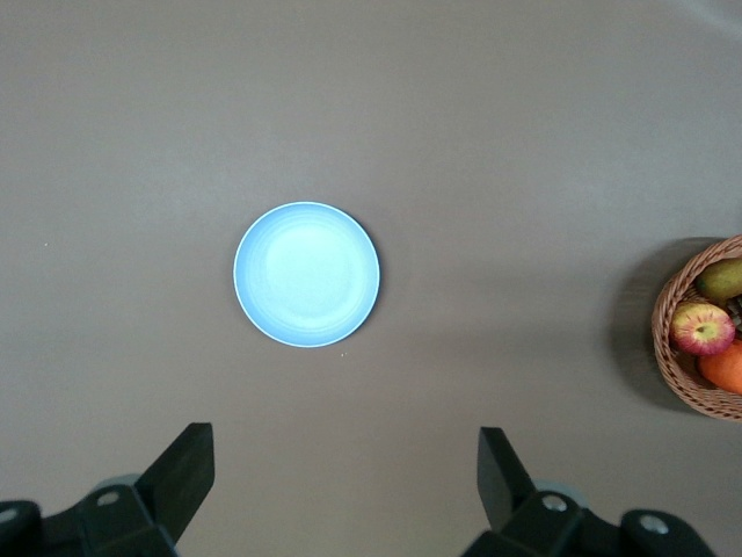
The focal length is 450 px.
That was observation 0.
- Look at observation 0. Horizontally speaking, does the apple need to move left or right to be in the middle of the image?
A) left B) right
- A
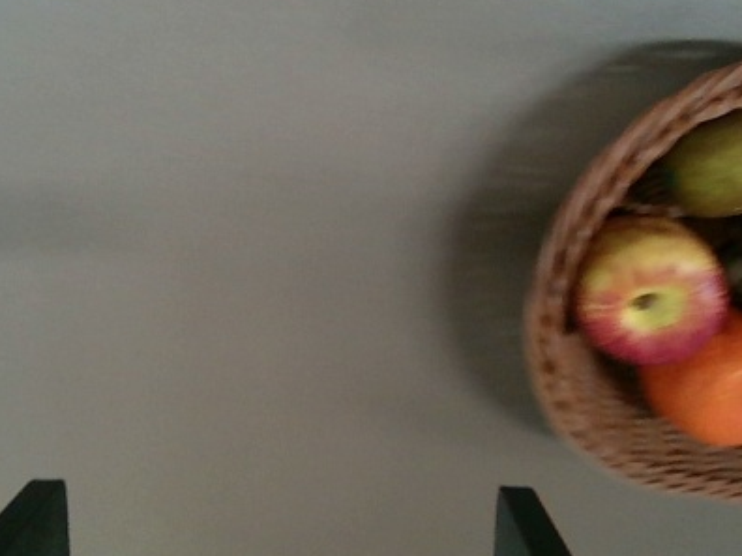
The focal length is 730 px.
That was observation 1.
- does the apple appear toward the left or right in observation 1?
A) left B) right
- B
